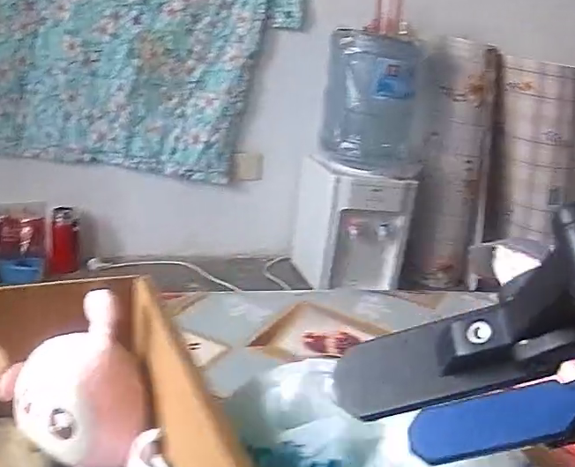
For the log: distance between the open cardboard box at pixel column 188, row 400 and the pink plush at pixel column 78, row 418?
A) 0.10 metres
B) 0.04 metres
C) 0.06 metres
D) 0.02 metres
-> A) 0.10 metres
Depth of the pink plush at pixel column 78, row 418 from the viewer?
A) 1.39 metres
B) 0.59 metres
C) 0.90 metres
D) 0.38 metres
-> D) 0.38 metres
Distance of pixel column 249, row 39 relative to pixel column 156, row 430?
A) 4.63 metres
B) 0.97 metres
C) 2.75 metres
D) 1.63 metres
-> D) 1.63 metres
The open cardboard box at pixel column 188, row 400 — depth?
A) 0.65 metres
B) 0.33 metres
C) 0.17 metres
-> B) 0.33 metres
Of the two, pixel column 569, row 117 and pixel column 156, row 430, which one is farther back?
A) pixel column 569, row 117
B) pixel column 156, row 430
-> A) pixel column 569, row 117
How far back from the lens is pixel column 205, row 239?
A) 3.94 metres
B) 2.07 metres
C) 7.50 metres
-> B) 2.07 metres
